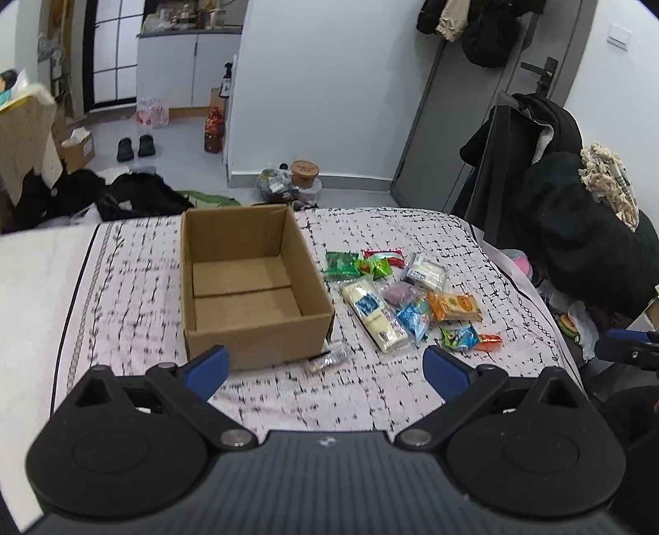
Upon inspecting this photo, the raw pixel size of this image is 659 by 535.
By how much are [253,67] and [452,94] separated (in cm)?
90.4

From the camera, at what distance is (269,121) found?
4.226 ft

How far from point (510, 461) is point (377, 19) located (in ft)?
4.977

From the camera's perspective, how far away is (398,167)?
1.642 meters

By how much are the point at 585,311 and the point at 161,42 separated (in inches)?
109.47

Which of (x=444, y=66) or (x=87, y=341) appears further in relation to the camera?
(x=444, y=66)

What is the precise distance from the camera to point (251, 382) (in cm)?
33.2

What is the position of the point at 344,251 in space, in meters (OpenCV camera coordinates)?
(0.030, -0.040, 0.525)

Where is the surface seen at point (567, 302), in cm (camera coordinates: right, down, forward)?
(53.1, 6.2, 52.1)

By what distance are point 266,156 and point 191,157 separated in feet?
1.761

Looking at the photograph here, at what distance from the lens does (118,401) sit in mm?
62

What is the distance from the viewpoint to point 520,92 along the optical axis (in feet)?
2.683

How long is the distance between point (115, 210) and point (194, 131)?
1.302 meters

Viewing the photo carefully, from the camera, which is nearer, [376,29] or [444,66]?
[376,29]

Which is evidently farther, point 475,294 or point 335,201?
point 335,201

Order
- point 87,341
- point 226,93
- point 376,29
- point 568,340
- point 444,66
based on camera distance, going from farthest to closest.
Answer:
point 226,93, point 444,66, point 376,29, point 568,340, point 87,341

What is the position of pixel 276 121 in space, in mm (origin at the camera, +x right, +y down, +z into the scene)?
(-236, -719, 1295)

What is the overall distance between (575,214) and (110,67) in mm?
3353

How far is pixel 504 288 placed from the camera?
0.508 metres

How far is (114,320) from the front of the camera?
332 millimetres

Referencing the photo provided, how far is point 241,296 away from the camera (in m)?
0.413

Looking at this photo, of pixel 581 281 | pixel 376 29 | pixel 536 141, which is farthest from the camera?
pixel 376 29

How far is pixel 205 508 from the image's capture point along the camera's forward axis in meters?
0.038
